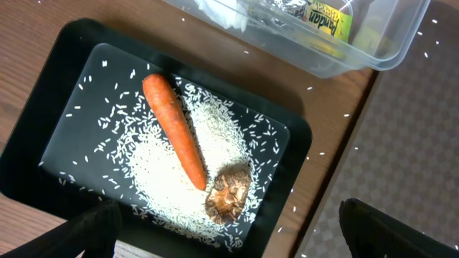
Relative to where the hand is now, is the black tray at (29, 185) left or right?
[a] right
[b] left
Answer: b
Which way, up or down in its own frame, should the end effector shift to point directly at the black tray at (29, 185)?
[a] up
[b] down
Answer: b
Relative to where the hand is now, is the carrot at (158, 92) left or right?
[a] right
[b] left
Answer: b
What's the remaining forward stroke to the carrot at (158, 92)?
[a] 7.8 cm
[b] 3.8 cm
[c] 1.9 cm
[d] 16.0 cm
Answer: d
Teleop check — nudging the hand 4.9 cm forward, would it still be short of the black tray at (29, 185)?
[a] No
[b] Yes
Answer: b
